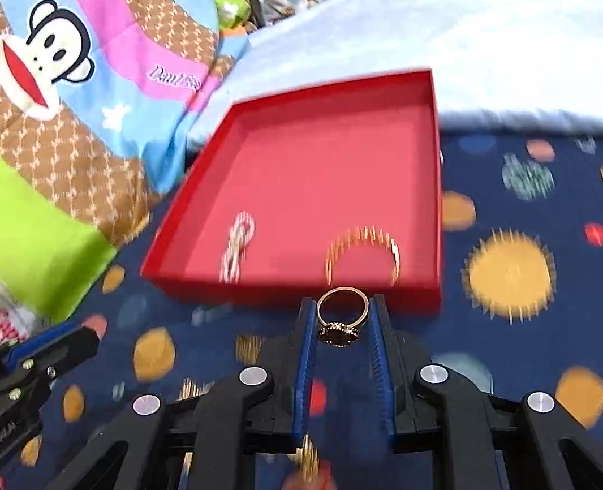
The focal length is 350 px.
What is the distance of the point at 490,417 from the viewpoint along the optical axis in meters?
0.061

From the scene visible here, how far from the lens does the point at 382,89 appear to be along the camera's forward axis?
0.340m

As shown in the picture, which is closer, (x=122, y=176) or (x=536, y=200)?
(x=536, y=200)

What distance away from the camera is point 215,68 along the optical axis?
2.026 ft

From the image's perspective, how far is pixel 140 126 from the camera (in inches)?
19.07

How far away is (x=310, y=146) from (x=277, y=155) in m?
0.040

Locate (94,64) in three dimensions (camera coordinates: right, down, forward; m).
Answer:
(-0.375, -0.302, 0.475)

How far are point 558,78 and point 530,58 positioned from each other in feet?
0.264

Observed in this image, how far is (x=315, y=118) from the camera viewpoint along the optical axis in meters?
0.394

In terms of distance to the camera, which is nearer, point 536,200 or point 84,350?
point 84,350

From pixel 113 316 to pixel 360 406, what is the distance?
0.874ft

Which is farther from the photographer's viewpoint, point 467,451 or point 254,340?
point 254,340

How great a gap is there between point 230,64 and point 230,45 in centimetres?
10.3

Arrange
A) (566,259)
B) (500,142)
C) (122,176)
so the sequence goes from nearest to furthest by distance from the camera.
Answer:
(566,259) < (500,142) < (122,176)

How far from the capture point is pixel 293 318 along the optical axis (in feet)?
0.829

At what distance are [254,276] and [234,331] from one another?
5.3 centimetres

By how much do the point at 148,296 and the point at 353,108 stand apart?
11.74 inches

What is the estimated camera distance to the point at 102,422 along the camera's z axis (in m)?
0.238

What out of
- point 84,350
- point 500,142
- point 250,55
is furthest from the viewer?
point 250,55

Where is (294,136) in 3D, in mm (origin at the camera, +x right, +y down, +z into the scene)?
(-10, -125, 394)

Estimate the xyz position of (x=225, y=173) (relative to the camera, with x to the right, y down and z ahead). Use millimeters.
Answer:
(-89, -81, 395)

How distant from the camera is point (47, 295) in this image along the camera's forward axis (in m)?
0.335

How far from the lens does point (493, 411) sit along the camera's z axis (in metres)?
0.062
